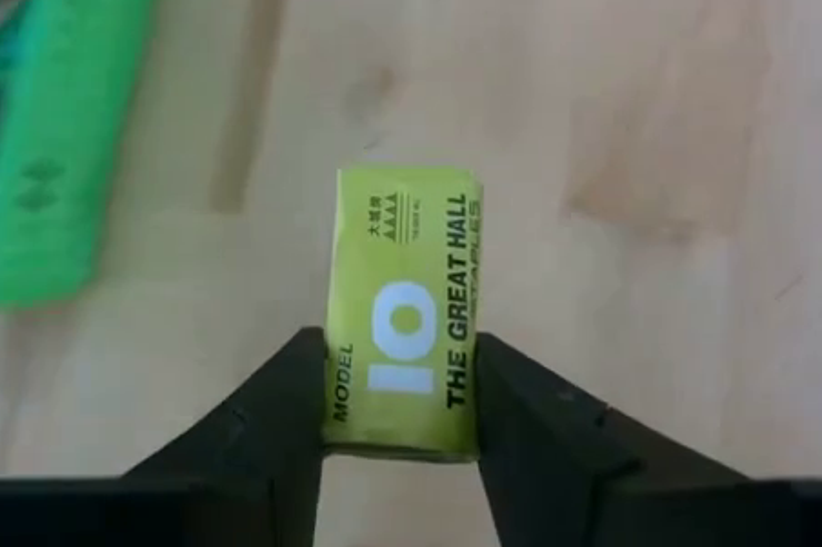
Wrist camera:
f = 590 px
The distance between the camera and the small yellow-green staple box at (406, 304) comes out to 99 mm.
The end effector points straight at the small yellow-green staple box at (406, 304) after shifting 1 mm right and 13 mm up.
